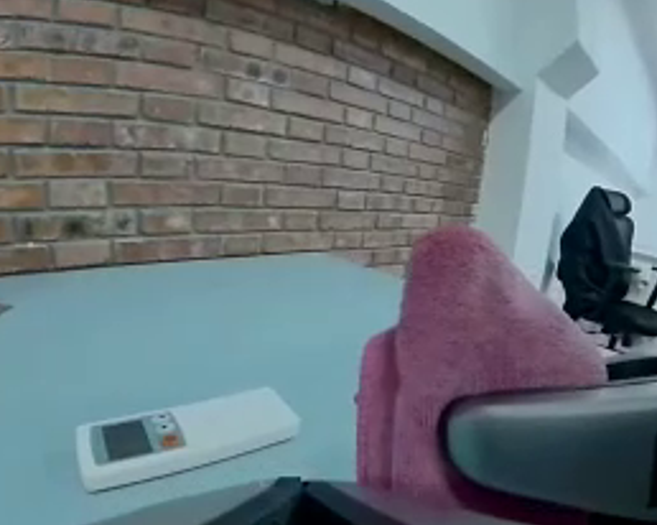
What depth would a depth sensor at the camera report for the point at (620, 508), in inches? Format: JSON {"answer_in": 2.8}
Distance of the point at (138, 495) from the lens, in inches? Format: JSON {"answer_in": 7.8}
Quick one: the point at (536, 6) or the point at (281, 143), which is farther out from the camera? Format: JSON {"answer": "point at (536, 6)"}
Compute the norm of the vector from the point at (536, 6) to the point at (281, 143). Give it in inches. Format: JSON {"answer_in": 49.0}
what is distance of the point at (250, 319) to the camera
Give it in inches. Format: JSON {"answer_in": 20.1}
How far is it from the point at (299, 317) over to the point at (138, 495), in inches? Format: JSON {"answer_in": 14.2}
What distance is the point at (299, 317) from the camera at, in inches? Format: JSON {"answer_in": 21.4}
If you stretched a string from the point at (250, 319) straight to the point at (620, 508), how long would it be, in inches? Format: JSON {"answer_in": 18.7}
